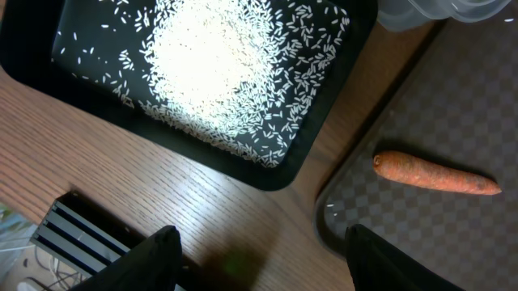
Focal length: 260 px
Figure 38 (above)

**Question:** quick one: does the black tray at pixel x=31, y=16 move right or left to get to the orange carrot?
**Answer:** Right.

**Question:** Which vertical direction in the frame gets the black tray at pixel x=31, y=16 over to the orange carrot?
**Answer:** Down.

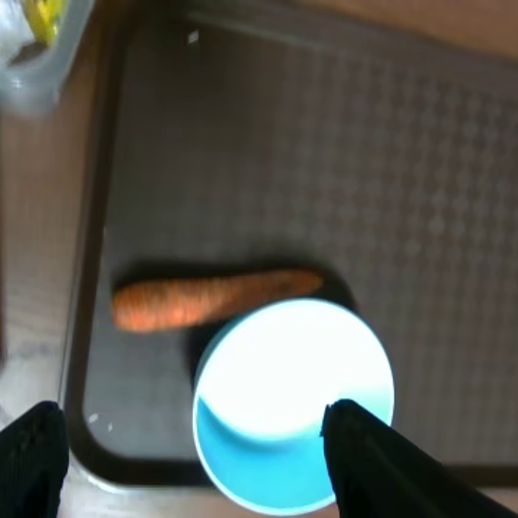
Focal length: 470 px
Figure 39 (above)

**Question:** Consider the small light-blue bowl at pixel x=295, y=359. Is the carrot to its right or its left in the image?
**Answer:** Left.

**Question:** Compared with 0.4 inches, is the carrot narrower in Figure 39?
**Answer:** No.

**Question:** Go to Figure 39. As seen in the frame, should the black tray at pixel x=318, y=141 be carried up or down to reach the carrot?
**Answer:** Down.

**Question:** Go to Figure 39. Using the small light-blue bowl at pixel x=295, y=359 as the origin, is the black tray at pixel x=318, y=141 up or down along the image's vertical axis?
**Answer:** Up.

